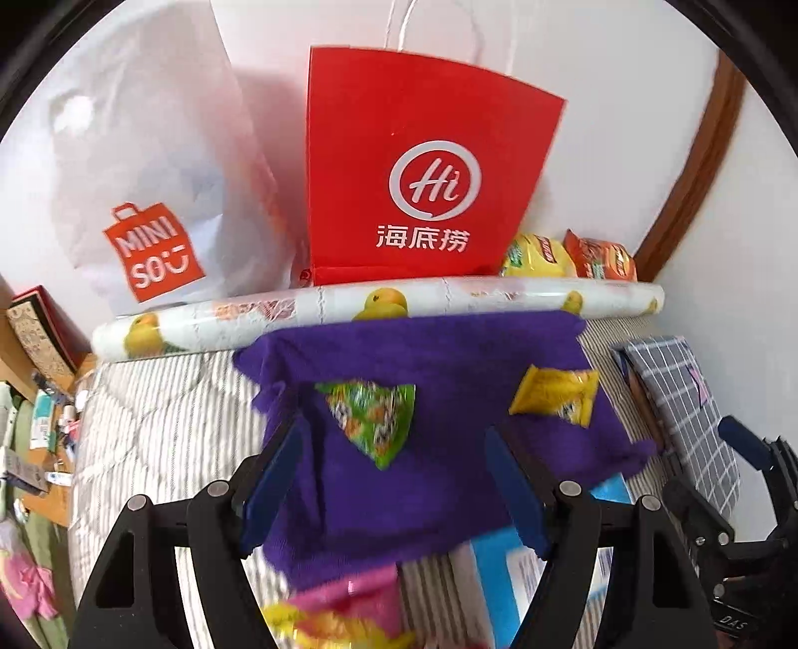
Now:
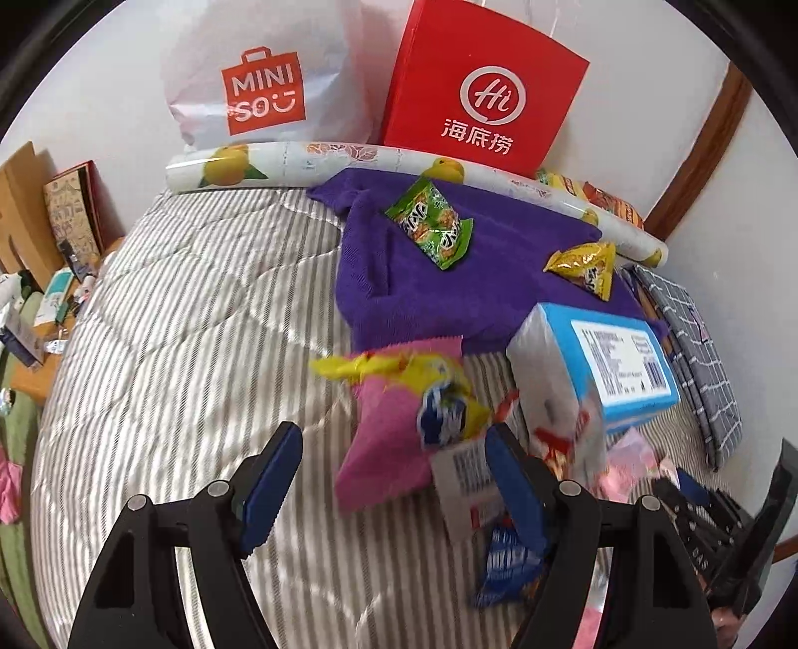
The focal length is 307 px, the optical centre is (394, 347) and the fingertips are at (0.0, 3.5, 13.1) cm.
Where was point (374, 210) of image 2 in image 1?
[295, 409]
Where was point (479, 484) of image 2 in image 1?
out of view
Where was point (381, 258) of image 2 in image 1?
[308, 487]
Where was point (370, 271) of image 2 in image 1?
[295, 522]
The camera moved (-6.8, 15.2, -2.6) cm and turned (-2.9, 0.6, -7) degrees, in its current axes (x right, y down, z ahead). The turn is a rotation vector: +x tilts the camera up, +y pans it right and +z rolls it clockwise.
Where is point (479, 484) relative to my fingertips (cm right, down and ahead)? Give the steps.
Match in image 1: out of view, so can't triangulate
Estimated depth ≈ 13.6 cm
Right of the camera ≈ 4.2 cm
Down from the camera ≈ 6.7 cm
Offset = (right, down, depth) − fingertips = (4.2, 6.7, 13.6) − (0.0, 3.5, 13.1) = (4.2, 3.2, 0.5) cm
If I closed now, would that point be between the fingertips? no
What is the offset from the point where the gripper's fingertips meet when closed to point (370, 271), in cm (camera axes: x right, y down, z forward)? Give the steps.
Match in image 1: (295, 522)
Lens distortion: too large to triangulate
Estimated depth ≈ 20.8 cm
Right of the camera = (x − centre x) × depth ÷ focal length = (370 − 394) × 20.8 ÷ 307 = -1.6 cm
Down from the camera = (y − centre y) × depth ÷ focal length = (271 − 347) × 20.8 ÷ 307 = -5.1 cm
Offset = (right, down, depth) − fingertips = (-1.6, -5.1, 20.8) − (0.0, 3.5, 13.1) = (-1.6, -8.6, 7.7) cm
If I closed now, would that point be between the fingertips? no
